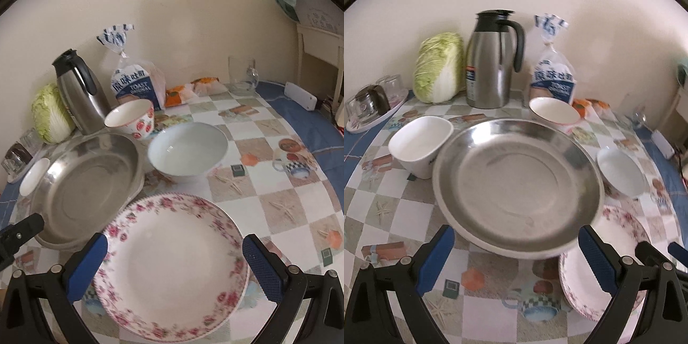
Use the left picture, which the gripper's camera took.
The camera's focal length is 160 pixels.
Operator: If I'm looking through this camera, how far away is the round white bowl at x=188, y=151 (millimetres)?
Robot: 258 millimetres.
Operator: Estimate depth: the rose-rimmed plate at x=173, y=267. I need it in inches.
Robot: 6.5 inches from the camera.
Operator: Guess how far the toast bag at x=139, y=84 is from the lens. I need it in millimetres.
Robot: I'd say 368 millimetres.
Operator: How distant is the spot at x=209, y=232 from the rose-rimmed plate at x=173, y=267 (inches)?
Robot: About 2.4 inches.
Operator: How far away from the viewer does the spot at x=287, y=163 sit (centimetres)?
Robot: 23.0 centimetres, roughly.
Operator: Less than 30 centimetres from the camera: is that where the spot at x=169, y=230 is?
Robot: Yes
